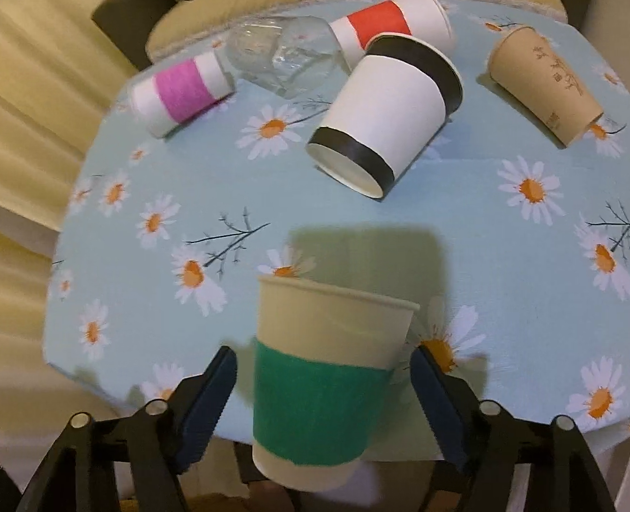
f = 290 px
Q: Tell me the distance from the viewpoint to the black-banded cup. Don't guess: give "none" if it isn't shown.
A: 135 mm
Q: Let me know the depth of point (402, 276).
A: 162 mm
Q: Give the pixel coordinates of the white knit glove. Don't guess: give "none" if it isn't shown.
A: none
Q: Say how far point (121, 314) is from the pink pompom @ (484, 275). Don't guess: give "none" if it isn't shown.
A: none
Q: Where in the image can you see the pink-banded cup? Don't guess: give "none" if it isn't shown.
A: (182, 92)
